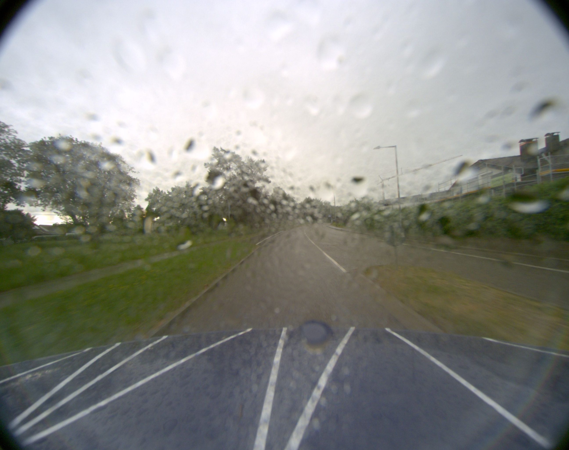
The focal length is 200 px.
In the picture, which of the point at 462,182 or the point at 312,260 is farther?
the point at 462,182

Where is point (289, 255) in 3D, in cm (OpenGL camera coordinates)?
(19, -147, -1040)

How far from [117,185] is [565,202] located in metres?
33.7

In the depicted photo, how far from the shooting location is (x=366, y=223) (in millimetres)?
27456

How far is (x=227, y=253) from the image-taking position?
10.2 metres

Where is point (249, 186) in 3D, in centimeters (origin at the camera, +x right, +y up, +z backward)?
(-558, 630, -3083)

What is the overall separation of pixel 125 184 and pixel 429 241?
3099 cm

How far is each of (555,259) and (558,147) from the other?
17902 millimetres

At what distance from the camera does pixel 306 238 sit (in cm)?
2053

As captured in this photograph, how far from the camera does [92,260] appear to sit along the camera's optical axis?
8.15 meters

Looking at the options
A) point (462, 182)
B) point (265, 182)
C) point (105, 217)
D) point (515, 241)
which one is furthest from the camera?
point (265, 182)

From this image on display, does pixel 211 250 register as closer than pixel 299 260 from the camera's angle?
No

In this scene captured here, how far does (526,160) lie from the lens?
1751cm

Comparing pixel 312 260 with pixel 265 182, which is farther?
pixel 265 182

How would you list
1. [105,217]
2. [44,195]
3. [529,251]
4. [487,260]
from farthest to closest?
[105,217], [44,195], [529,251], [487,260]

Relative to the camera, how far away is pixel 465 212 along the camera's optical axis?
11916mm

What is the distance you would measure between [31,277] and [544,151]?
36.5 meters

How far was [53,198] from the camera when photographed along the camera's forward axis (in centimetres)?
1858

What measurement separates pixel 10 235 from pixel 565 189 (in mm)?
55041

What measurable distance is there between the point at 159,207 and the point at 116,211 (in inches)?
731

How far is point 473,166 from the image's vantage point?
69.9 feet

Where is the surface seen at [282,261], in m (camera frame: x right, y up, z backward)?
(-0.15, -1.54, -9.05)

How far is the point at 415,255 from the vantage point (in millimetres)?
9407
